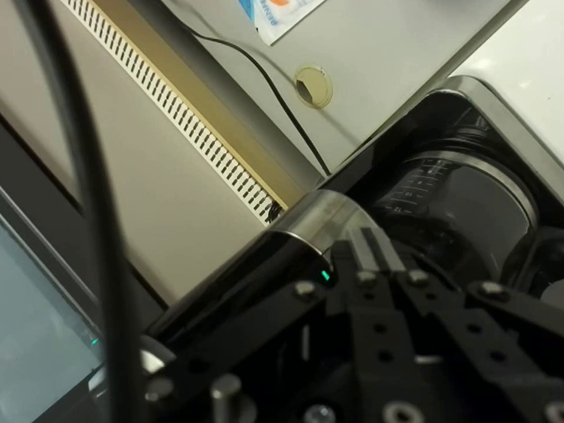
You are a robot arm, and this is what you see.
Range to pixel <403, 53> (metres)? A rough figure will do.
approx. 0.55 m
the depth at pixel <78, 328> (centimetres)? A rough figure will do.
approx. 58 cm
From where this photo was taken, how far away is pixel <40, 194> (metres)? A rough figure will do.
approx. 0.57 m
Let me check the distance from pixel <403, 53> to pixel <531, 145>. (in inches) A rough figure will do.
approx. 10 in
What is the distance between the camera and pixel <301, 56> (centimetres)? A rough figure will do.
approx. 65 cm
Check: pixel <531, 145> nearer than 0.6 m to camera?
yep
